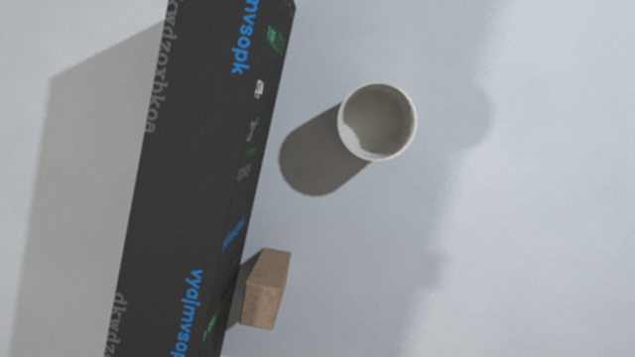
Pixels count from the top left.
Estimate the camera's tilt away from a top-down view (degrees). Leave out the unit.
8

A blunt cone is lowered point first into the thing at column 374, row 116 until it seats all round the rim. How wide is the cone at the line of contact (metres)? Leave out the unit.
0.045

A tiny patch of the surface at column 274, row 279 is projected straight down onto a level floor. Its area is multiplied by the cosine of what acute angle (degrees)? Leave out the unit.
90

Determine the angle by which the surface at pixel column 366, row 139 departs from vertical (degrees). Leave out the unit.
90

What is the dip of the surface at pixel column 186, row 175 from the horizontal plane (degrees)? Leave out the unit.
0

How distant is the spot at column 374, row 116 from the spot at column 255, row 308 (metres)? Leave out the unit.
0.145

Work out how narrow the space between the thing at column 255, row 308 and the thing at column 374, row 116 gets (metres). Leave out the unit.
0.084

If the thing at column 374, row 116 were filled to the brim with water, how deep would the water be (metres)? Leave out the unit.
0.031

